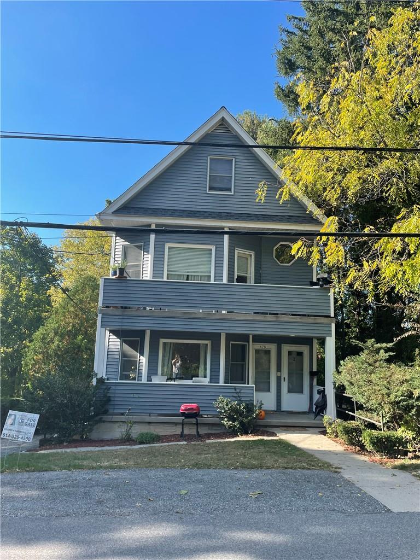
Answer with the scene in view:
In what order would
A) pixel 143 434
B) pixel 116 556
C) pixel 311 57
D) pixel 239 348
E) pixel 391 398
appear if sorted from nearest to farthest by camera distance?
pixel 116 556
pixel 391 398
pixel 143 434
pixel 239 348
pixel 311 57

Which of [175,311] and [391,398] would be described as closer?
[391,398]

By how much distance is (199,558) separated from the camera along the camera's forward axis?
4.52 m

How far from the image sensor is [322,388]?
49.0ft

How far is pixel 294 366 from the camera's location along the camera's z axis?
615 inches

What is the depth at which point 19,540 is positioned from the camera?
16.1 ft

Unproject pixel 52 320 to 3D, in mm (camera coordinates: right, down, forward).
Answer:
(-8765, 2263, 23688)

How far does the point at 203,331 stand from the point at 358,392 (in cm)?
498

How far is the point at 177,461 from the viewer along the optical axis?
905 centimetres

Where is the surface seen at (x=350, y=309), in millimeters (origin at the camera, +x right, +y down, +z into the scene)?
(5883, 1245, 17812)

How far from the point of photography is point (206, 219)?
14273 mm

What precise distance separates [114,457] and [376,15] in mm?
18414

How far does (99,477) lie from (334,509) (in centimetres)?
403

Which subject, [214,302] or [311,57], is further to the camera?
[311,57]

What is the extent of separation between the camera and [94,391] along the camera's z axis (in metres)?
12.4

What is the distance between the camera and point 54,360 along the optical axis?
2238 cm

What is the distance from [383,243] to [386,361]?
19.1ft

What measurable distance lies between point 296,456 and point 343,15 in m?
18.1

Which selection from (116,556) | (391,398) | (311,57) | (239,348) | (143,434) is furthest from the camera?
(311,57)

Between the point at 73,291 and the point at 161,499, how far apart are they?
19999 mm

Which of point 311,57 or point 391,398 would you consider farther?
point 311,57

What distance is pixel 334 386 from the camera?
13.4m

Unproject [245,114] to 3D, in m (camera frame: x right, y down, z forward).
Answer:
(2.78, -13.06, 33.66)
